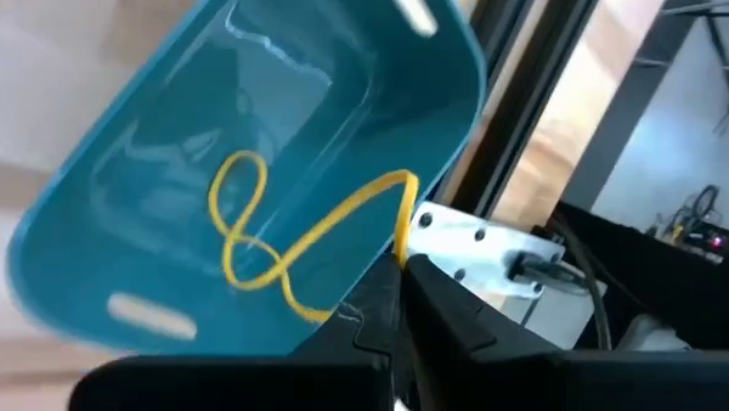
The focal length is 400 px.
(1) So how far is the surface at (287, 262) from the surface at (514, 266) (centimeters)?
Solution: Approximately 19.3 cm.
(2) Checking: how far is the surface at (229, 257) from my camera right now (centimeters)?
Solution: Approximately 18.5 cm.
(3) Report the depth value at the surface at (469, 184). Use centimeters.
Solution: Approximately 25.9 cm.
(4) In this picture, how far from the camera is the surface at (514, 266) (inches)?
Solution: Approximately 11.8 in.
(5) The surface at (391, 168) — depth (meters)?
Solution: Approximately 0.184 m.
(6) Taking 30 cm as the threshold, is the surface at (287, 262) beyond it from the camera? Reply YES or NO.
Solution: NO.
